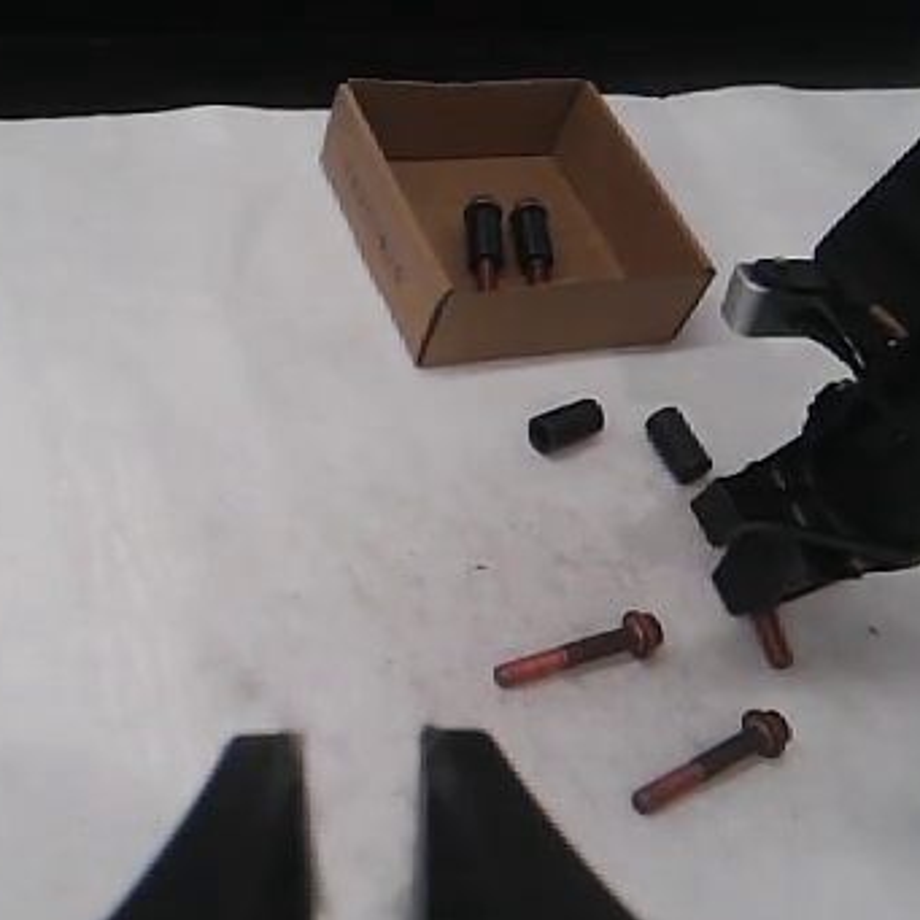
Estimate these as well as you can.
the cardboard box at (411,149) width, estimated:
6.4 inches.
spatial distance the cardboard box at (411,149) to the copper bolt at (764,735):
14.2 inches.
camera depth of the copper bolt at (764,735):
21.0 inches.
